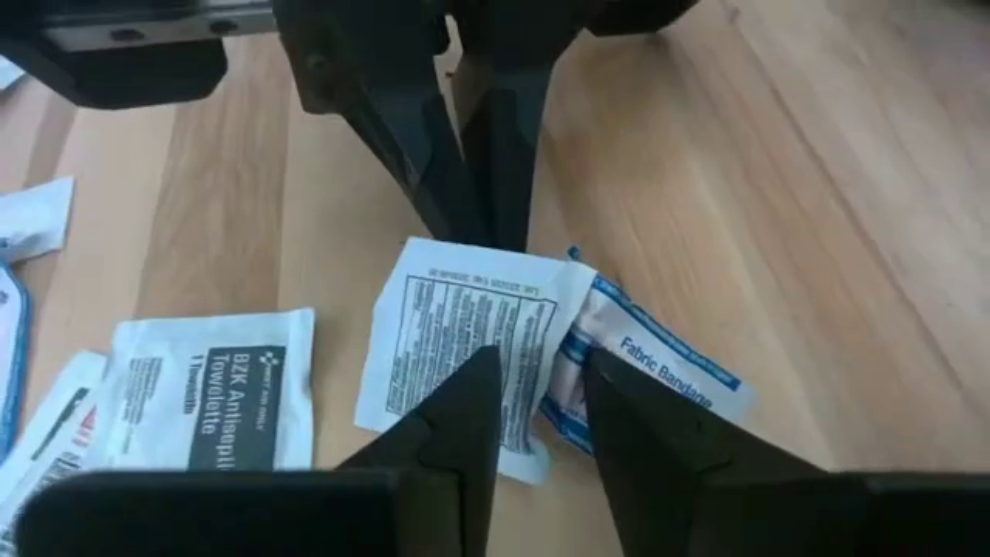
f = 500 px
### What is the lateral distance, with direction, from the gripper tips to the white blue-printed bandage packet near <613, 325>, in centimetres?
right: 1.5 centimetres

